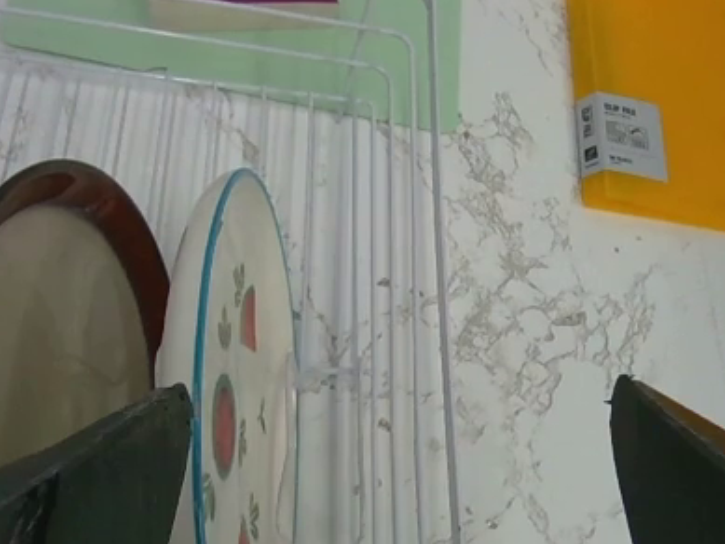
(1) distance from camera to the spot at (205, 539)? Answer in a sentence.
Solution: The spot at (205, 539) sits 8.2 inches from the camera.
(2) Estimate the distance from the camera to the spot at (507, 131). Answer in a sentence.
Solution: The spot at (507, 131) has a depth from the camera of 21.1 inches.
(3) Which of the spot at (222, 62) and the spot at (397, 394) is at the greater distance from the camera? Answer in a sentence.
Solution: As for the spot at (222, 62) and the spot at (397, 394), the farther away is the spot at (222, 62).
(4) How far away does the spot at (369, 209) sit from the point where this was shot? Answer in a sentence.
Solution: The depth at the spot at (369, 209) is 19.1 inches.
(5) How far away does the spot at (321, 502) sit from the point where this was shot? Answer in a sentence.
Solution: In this image, the depth of the spot at (321, 502) is roughly 15.6 inches.
